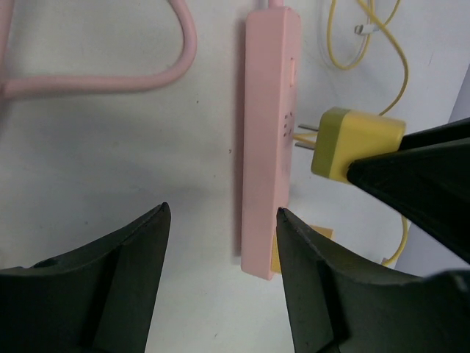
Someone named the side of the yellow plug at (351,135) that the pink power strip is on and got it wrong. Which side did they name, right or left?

right

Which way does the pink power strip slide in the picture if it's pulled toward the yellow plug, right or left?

right

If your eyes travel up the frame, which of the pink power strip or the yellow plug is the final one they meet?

the pink power strip

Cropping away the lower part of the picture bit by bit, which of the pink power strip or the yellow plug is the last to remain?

the pink power strip

